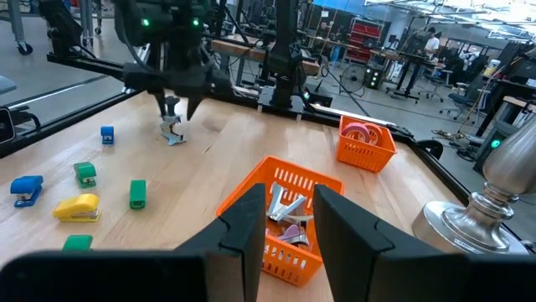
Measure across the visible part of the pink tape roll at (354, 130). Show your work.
Physical size ~ 5.4 cm
Edge pixels: (344, 127), (369, 134)
Apparent size = sqrt((369 - 344)**2 + (134 - 127)**2) = 26 px
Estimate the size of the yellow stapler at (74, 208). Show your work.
Physical size ~ 3.9 cm
Edge pixels: (55, 208), (96, 208)
Apparent size = 96 - 55 = 41 px
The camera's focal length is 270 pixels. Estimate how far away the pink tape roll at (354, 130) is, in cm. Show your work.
Depth = focal length * physical size / apparent size = 270 * 5.4 / 26 = 56.1 cm
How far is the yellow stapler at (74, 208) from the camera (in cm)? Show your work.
Depth = focal length * physical size / apparent size = 270 * 3.9 / 41 = 25.7 cm
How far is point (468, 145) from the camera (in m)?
3.52
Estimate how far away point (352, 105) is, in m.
3.32
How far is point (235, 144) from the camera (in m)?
0.52
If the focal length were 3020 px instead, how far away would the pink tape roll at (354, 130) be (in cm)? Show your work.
Depth = focal length * physical size / apparent size = 3020 * 5.4 / 26 = 627.2 cm
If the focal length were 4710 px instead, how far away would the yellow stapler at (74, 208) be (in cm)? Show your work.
Depth = focal length * physical size / apparent size = 4710 * 3.9 / 41 = 448.0 cm
